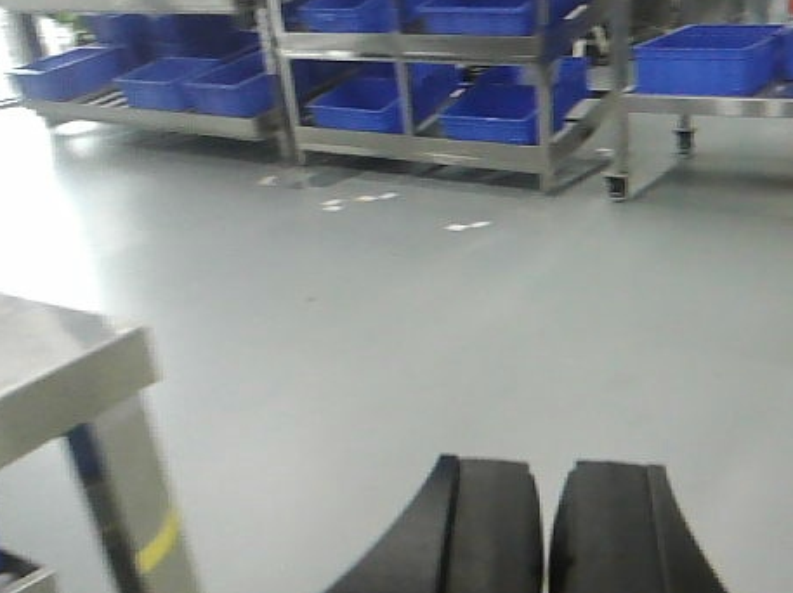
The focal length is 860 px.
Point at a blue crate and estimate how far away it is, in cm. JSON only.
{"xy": [696, 58], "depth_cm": 279.1}
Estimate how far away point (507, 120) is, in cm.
314.2
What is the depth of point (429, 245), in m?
2.799
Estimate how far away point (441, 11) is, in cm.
309.6
